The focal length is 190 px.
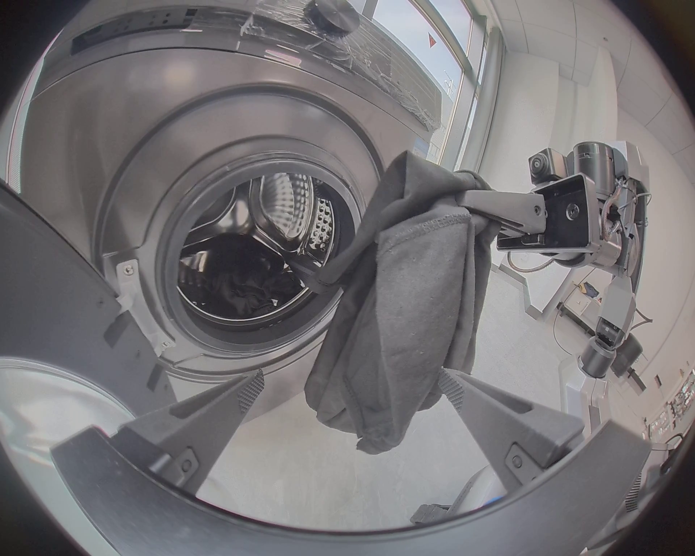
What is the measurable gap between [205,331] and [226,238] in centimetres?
30.1

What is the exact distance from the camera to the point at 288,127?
0.161 metres

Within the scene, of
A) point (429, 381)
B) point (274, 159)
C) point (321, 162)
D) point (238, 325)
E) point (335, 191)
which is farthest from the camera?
point (238, 325)

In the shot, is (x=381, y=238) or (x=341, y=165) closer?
(x=381, y=238)

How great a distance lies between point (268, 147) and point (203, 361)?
31.4 cm

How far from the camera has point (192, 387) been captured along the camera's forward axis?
0.229 metres

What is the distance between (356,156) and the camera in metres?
0.238

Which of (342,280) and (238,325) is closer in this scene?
(342,280)

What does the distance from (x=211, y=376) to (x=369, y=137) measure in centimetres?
45.3

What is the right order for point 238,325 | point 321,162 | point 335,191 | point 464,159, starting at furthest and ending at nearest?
1. point 464,159
2. point 238,325
3. point 335,191
4. point 321,162

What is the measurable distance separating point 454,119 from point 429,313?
7.377 feet

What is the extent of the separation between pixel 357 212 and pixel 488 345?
3.716 ft

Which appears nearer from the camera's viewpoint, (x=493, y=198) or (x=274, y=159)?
(x=493, y=198)

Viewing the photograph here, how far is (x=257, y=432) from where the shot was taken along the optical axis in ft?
1.338

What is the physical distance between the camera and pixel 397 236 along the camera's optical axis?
0.109 m

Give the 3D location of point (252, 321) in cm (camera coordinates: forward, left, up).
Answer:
(35.5, 19.2, -9.1)

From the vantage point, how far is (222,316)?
0.317 meters

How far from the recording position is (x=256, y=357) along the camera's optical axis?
0.315m

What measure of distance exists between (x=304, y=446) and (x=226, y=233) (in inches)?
24.37

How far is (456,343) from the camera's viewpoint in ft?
0.337

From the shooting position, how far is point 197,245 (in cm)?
39.5

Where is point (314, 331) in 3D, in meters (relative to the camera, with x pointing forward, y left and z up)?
(0.407, 0.072, -0.120)

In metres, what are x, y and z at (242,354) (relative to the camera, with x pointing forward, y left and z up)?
(0.287, 0.181, -0.134)
